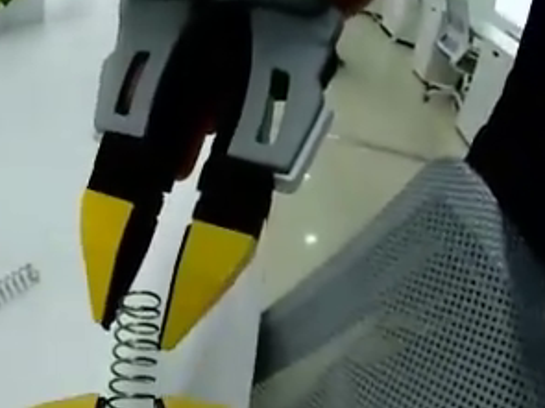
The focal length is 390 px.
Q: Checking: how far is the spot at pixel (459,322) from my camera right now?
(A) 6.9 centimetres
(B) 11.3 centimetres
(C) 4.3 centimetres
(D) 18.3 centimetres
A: D
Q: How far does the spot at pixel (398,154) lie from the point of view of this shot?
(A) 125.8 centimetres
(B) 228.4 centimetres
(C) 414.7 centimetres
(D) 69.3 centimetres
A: B
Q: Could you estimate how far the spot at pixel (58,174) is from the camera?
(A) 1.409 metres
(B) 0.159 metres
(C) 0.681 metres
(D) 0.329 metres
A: D
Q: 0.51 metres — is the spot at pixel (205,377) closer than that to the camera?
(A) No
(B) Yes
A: B
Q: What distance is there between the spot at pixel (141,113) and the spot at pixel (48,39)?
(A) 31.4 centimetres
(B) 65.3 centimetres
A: B
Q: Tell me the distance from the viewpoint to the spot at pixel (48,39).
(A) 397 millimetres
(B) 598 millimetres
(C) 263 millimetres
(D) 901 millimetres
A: B
